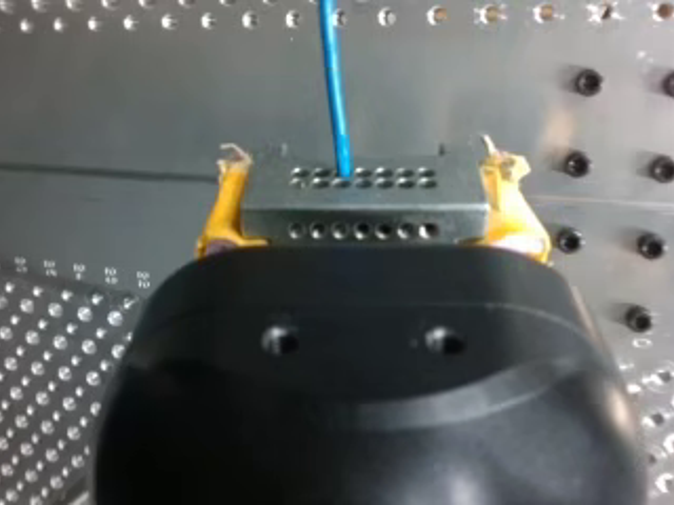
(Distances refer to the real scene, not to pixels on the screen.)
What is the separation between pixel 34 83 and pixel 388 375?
30.7 cm

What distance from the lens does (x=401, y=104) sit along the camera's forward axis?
10.31 inches

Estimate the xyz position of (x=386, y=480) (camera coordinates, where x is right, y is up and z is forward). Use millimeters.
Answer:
(5, -24, 66)

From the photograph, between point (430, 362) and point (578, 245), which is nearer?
point (430, 362)

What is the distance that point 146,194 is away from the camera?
1.037 feet

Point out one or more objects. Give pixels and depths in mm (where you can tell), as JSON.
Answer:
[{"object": "grey connector", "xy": [365, 209], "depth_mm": 117}, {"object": "blue cable", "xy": [333, 85]}]

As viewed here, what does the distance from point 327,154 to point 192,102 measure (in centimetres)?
6.9

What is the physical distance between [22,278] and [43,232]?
35 mm

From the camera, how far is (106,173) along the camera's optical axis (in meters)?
0.320

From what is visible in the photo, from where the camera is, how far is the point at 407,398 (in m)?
0.069

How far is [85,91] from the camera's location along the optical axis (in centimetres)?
31.0

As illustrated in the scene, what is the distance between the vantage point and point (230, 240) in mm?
121

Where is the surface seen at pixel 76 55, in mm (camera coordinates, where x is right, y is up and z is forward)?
(-125, 94, 305)

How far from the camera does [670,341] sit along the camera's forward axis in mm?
255

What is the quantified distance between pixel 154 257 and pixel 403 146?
5.66 inches

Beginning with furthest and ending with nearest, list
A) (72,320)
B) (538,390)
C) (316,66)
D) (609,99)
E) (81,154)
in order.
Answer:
1. (72,320)
2. (81,154)
3. (316,66)
4. (609,99)
5. (538,390)

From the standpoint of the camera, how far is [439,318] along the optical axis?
3.15 inches

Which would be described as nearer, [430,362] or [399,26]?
[430,362]
